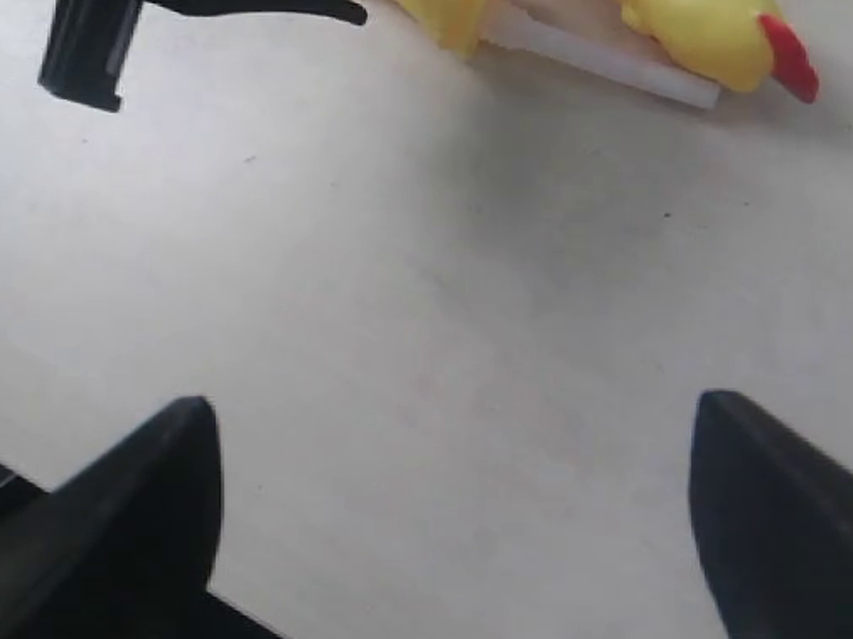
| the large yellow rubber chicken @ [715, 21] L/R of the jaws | Right |
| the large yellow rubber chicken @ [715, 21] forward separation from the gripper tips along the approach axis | 190 mm |
